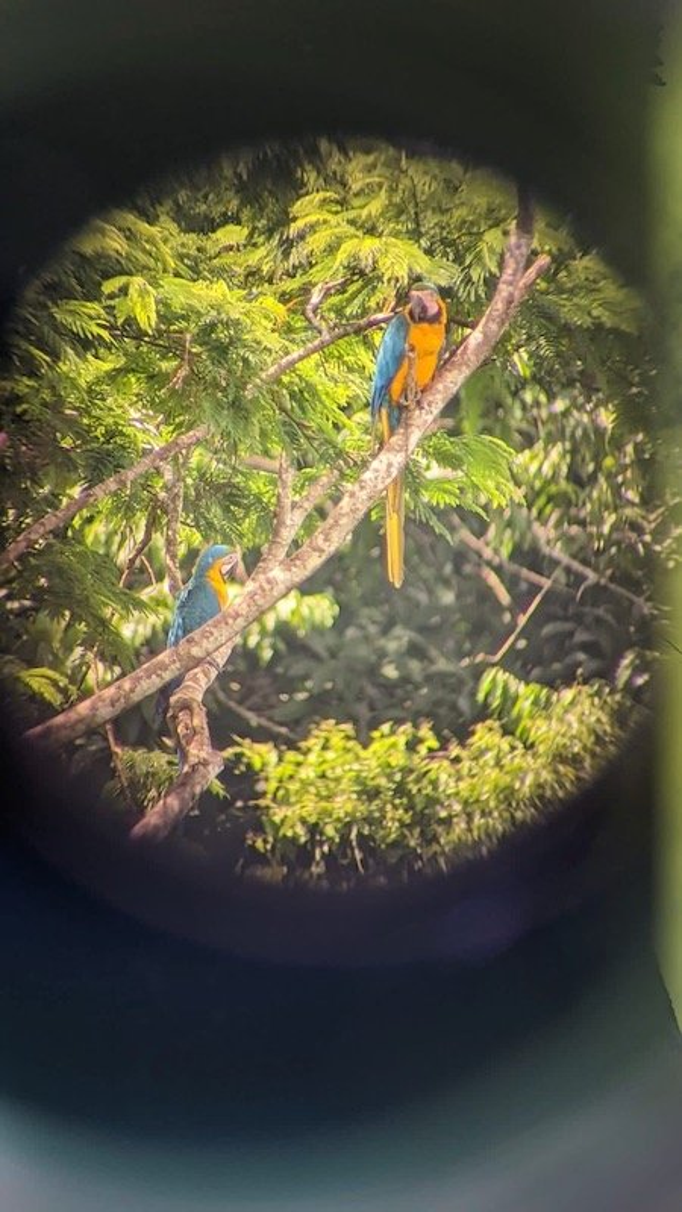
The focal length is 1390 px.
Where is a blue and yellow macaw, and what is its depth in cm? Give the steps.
Pixel: (403, 391)
Edges: (388, 579), (419, 282)
Span in the image = √((419 − 388)² + (579 − 282)²) = 299 px
Actual span ≈ 82.0 cm
Distance = focal length × actual span / span in the image = 1390 × 82.0 / 299 = 381.2 cm
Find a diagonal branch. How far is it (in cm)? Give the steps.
Pixel: (326, 531)
Edges: (62, 744), (544, 258)
Span in the image = √((544 − 62)² + (744 − 258)²) = 684 px
Actual span ≈ 190.1 cm
Distance = focal length × actual span / span in the image = 1390 × 190.1 / 684 = 386.3 cm
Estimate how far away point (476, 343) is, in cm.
381.9
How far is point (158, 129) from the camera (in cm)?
369.7
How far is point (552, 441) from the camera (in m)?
3.825
